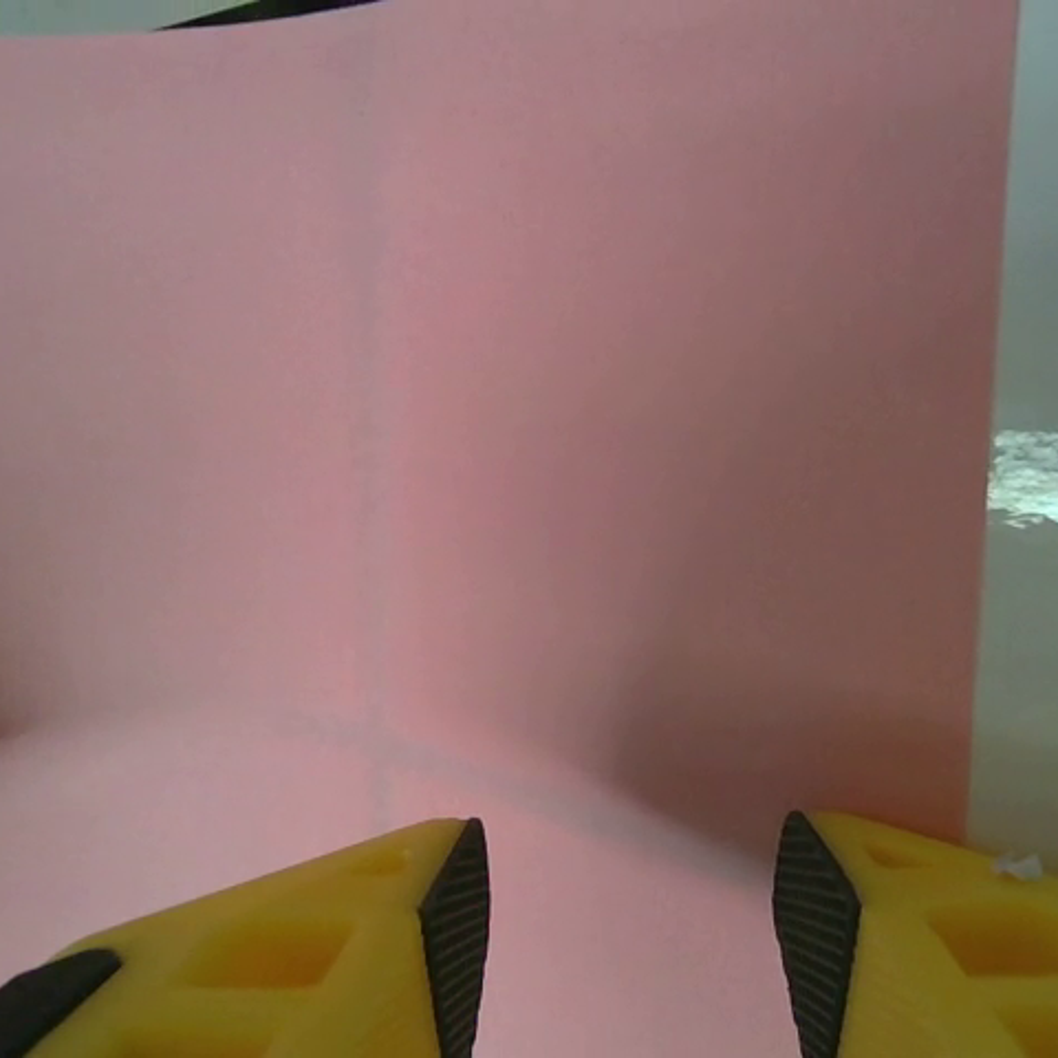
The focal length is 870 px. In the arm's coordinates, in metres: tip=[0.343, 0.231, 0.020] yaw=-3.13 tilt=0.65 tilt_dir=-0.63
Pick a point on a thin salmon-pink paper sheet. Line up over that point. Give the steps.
Thin salmon-pink paper sheet: at (450, 402)
Going straight down, the gripper lands at: (679, 827)
Offset right in the image: about -0.030 m
Offset up in the image: about 0.050 m
Image right, in the arm's axes = (cos(yaw), sin(yaw)) = (cos(-3.13), sin(-3.13)) = (-1.000, -0.012)
Image up, in the arm's axes = (-sin(yaw), cos(yaw)) = (0.012, -1.000)
Move = offset right * image right + offset up * image up = -0.030 * (-1.000, -0.012) + 0.050 * (0.012, -1.000) = (0.031, -0.050) m
Target = tip + move = (0.343, 0.231) + (0.031, -0.050) = (0.374, 0.181) m
Length of the move = sqrt(0.031^2 + (-0.050)^2) = 0.059 m
Lined up to begin with (within 0.02 m)? 0.059 >= 0.02, so no
